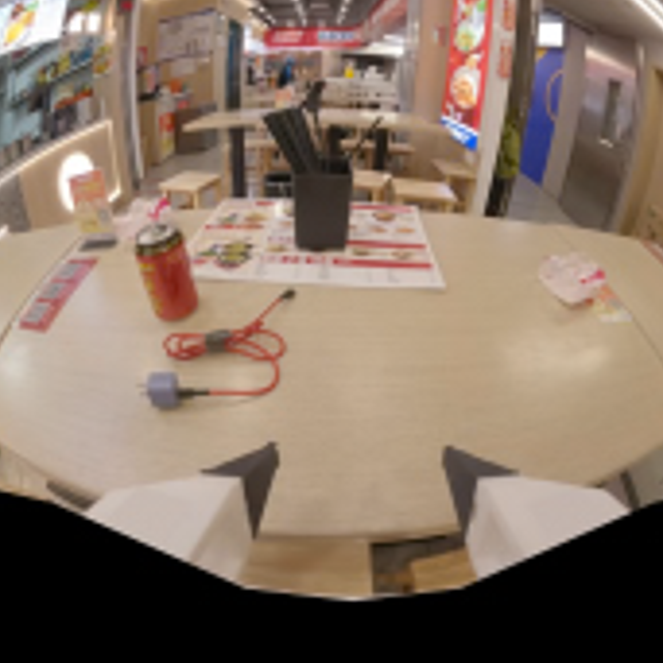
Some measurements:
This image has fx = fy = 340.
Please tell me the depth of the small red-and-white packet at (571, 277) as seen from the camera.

17.5 in.

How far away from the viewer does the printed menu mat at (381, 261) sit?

19.8 in.

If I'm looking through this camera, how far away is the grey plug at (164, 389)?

11.5 in.

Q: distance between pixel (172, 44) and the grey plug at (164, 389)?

214.1 in.

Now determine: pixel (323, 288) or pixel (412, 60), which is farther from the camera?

Pixel (412, 60).

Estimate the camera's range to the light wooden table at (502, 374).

13.6 in.

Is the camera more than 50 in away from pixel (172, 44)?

Yep.

